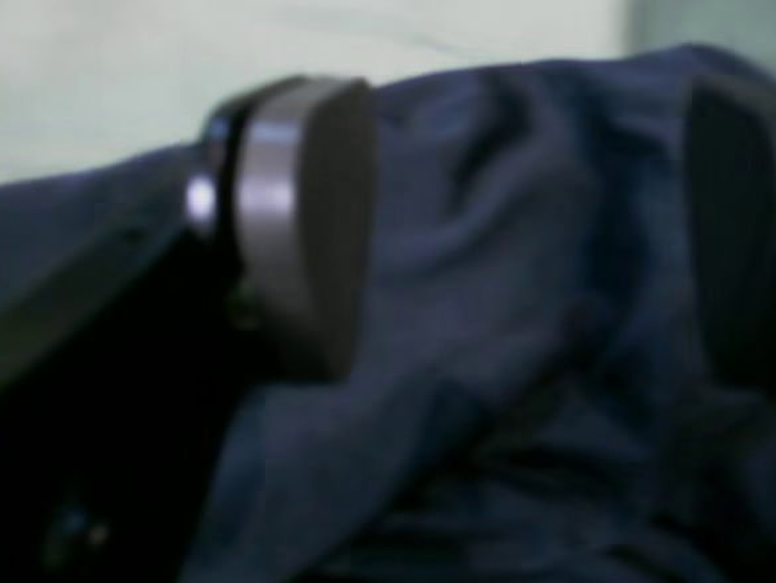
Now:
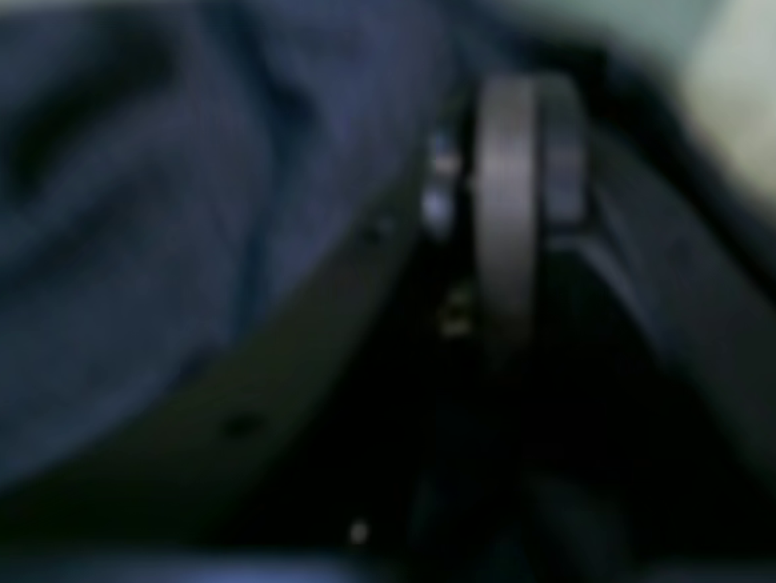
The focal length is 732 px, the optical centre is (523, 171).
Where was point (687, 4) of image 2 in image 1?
out of view
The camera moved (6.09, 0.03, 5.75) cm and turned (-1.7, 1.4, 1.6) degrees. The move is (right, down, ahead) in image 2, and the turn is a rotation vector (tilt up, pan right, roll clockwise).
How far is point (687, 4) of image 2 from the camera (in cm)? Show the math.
In image 1: out of view, so can't triangulate
Depth ≈ 16.7 cm
